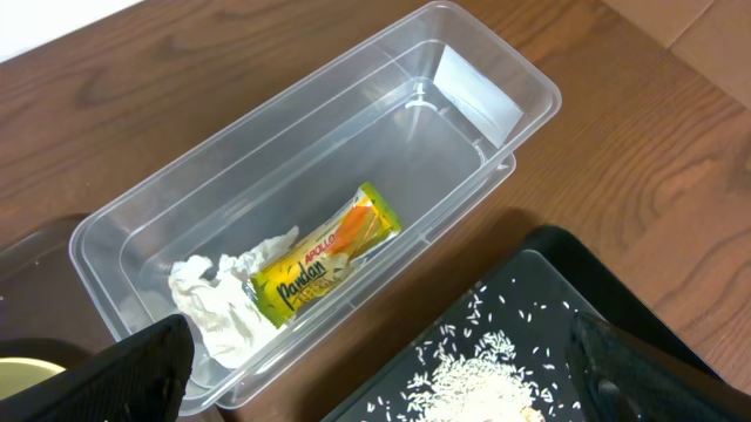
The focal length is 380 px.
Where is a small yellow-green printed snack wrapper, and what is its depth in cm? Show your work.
Location: (309, 271)
Edges: (260, 310), (387, 204)
Size in pixels = sqrt((387 - 260)^2 + (310 - 204)^2) = 165 px
Actual size ≈ 13.3 cm
Depth = focal length * actual size / size in pixels = 380 * 13.3 / 165 = 30.6 cm
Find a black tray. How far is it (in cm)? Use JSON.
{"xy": [554, 281], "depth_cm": 32.3}
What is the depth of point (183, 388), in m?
0.09
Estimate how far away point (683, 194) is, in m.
0.37
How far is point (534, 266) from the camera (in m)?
0.33
